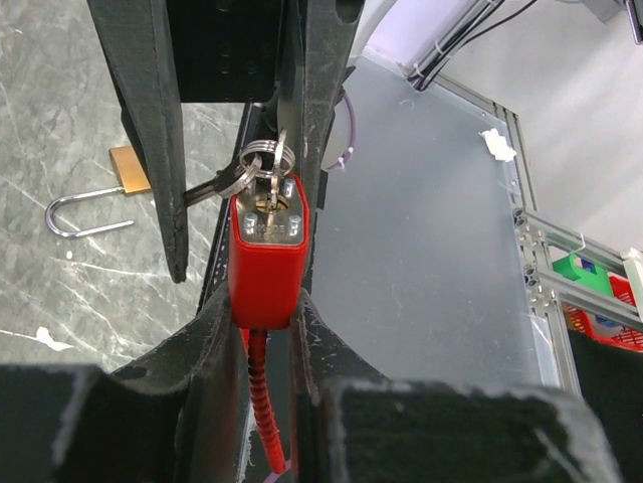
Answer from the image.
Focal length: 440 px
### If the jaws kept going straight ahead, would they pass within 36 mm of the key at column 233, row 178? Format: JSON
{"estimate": false}

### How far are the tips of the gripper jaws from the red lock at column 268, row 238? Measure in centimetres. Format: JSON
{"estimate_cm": 5.3}

